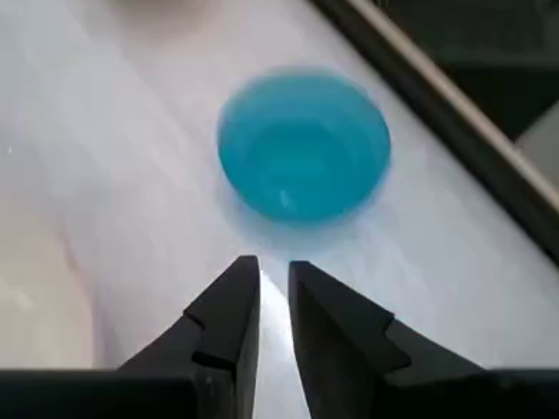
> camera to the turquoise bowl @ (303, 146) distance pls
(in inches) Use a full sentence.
The turquoise bowl @ (303, 146) lies at roughly 14.4 in from the camera.
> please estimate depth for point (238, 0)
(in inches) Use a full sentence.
The estimated depth of point (238, 0) from the camera is 18.3 in.
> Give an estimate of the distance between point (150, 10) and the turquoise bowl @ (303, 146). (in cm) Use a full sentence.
Taking depth into account, point (150, 10) and the turquoise bowl @ (303, 146) are 23.1 cm apart.
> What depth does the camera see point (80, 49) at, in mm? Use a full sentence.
The depth of point (80, 49) is 428 mm.
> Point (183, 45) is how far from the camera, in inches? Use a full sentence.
Point (183, 45) has a depth from the camera of 17.3 in.
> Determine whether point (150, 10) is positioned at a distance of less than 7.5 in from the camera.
No
